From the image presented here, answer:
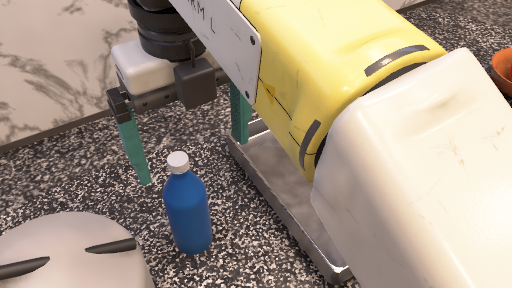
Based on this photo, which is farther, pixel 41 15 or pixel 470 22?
pixel 470 22

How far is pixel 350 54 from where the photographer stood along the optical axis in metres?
0.162

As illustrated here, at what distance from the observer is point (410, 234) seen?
5.54 inches

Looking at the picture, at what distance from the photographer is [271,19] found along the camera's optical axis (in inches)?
7.04

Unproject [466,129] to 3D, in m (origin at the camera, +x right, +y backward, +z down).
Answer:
(0.075, -0.152, -0.005)

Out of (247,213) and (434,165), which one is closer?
(434,165)

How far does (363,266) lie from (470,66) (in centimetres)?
8.9

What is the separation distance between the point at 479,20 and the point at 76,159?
1.225 meters

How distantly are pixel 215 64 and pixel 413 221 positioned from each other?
0.935ft

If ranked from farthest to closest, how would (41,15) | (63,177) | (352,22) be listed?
1. (63,177)
2. (41,15)
3. (352,22)

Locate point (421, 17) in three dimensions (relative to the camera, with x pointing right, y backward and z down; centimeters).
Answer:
(51.8, -133.9, -39.6)

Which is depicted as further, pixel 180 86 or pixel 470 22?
pixel 470 22

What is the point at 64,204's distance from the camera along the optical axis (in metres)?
0.843

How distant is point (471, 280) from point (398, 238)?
0.97 inches

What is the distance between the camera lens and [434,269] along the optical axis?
0.138 m

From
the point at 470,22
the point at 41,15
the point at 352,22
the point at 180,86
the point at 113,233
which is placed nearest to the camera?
the point at 352,22

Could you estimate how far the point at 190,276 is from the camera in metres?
0.735

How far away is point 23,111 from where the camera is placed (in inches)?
33.89

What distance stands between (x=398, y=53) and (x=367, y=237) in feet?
0.230

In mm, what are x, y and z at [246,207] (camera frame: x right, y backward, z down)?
(-19, -836, 124)

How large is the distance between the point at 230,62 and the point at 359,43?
73 mm

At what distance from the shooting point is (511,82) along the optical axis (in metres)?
1.001

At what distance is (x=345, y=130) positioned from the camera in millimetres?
148
